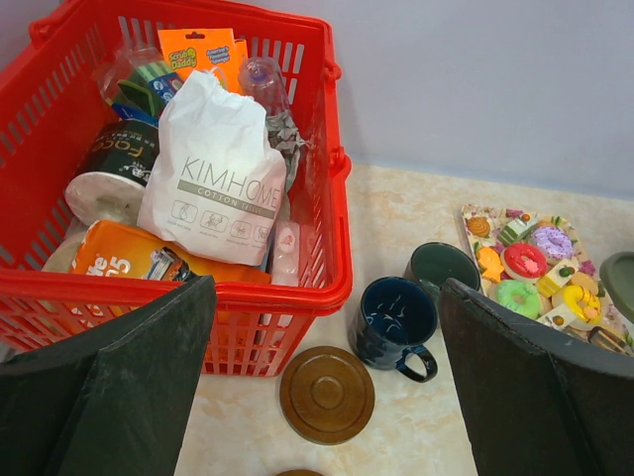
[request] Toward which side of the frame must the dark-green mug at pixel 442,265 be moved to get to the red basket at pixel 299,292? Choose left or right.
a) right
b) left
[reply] b
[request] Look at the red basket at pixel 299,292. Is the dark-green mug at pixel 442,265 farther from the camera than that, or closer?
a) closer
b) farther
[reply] b
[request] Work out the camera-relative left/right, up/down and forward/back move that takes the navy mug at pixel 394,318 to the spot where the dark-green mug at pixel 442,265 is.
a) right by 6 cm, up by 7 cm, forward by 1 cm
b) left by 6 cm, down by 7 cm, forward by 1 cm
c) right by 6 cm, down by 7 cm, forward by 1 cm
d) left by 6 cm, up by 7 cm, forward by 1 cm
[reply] a
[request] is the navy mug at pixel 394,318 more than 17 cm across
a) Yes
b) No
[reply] b
